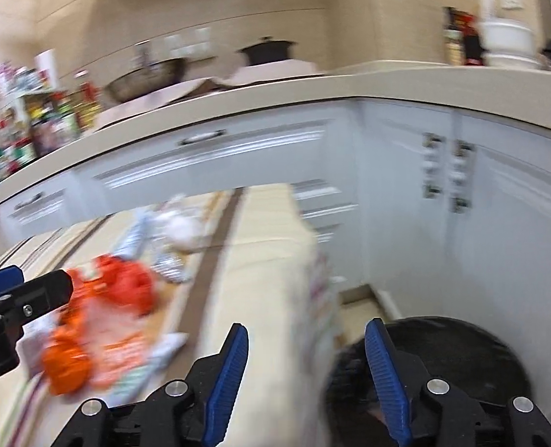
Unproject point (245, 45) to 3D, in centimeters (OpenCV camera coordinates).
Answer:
(-14.4, -76.4, 112.3)

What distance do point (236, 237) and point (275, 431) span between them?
9.33 inches

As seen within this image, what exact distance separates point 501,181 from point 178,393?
426mm

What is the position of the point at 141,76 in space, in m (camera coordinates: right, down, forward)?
(-0.422, -0.464, 0.788)

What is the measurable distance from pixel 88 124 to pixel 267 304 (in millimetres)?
1090

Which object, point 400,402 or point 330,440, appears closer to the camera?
point 400,402

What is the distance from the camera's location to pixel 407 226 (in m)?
0.637

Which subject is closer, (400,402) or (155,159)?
(400,402)

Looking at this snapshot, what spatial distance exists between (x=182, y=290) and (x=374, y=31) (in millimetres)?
882

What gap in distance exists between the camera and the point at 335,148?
0.792 metres

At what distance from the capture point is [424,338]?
1.240 feet

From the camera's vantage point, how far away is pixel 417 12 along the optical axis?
0.689 m

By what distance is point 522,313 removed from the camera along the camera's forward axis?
0.296 m

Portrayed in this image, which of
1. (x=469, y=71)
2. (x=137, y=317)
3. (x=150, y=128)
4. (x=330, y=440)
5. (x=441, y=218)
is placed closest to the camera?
(x=137, y=317)

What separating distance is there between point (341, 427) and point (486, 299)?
0.303 meters

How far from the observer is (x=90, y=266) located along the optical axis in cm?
35.8

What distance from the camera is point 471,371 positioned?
32.0 cm

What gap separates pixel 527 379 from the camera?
234 mm

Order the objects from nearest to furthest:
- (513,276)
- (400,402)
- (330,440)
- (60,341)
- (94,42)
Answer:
1. (400,402)
2. (60,341)
3. (330,440)
4. (513,276)
5. (94,42)

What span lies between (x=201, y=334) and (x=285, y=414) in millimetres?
94

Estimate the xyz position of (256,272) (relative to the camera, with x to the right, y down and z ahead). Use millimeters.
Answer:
(-18, 45, 272)

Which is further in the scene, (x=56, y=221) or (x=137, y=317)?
(x=56, y=221)

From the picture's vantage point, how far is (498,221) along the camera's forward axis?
33.7cm
